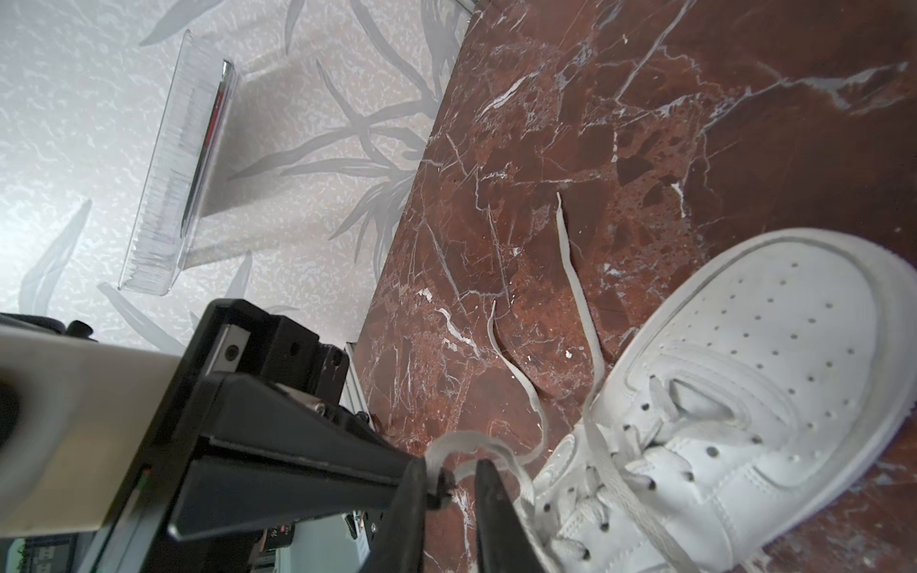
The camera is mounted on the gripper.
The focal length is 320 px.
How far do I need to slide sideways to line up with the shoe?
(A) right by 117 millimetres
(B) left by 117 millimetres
A

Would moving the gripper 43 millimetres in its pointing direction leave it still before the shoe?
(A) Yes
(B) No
B

